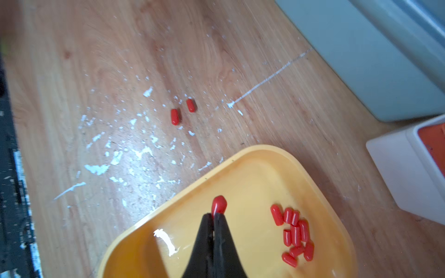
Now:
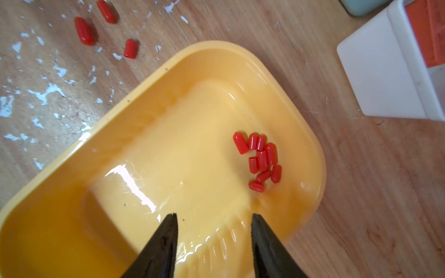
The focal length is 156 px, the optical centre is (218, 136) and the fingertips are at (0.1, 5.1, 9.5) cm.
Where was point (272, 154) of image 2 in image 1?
[305, 231]
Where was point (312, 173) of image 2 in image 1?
[344, 262]
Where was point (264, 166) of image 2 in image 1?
[297, 241]
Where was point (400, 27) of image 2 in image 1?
[419, 149]
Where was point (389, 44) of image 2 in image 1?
[412, 158]
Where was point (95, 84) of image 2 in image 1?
[173, 150]
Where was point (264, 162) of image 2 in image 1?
[297, 237]
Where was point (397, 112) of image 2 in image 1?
[432, 216]
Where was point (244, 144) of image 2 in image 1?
[280, 216]
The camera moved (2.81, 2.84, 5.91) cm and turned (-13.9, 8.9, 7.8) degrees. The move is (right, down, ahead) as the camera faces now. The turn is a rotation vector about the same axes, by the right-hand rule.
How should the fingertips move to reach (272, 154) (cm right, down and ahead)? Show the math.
Match in image 1: (305, 231)
Lens distortion: small, but non-square pixels can throw off triangulation
Depth by eye ≈ 18.5 cm
Right of the camera = (x - centre x) · depth / focal length = (272 - 218) · 18.5 / 156 = 6.4 cm
Down from the camera = (y - centre y) · depth / focal length = (154 - 136) · 18.5 / 156 = 2.1 cm
From the fingertips = (right, down, depth) - fingertips = (6.4, 2.1, 18.5) - (0.1, 5.1, 9.5) = (6.3, -3.0, 9.0) cm
Between the fingers? no
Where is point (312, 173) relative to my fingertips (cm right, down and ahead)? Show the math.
Match in image 1: (344, 262)
Lens distortion: small, but non-square pixels can throw off triangulation
Depth by eye ≈ 15.0 cm
Right of the camera ≈ 9.1 cm
Down from the camera ≈ 3.3 cm
From the fingertips = (right, down, depth) - fingertips = (9.1, 3.3, 15.0) - (0.1, 5.1, 9.5) = (9.0, -1.8, 5.5) cm
Between the fingers? no
